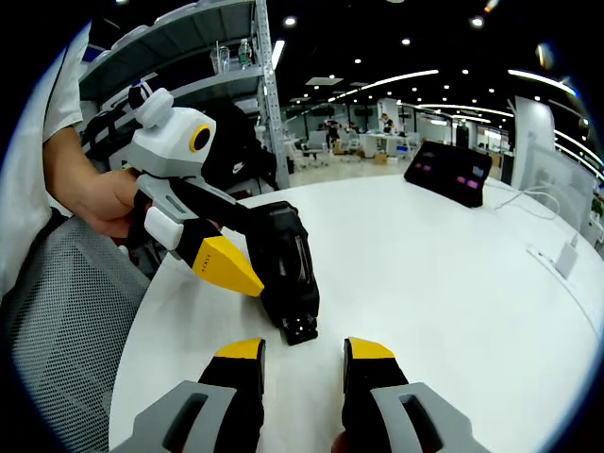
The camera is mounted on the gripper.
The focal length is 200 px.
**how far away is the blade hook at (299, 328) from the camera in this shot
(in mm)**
149 millimetres

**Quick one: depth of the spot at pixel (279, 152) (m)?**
0.907 metres

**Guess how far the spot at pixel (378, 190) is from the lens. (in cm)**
45.5 centimetres

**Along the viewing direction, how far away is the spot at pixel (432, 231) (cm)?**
26.9 centimetres

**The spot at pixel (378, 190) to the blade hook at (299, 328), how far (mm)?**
406 millimetres

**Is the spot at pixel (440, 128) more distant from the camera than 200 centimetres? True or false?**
true

